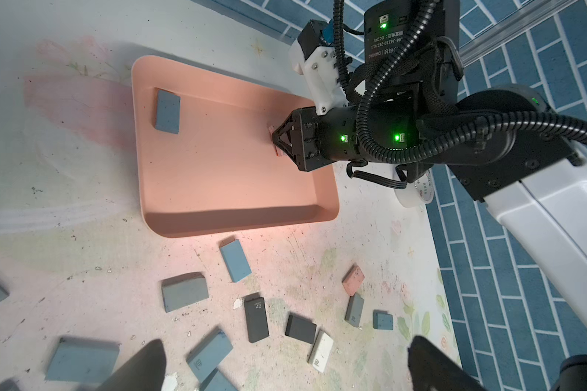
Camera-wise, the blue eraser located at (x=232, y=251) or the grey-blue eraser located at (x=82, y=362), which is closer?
grey-blue eraser
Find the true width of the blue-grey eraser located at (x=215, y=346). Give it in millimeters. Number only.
29
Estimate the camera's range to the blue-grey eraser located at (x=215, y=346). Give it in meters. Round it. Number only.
0.27
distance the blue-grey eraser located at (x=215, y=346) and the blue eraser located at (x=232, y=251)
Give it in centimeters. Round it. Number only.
10
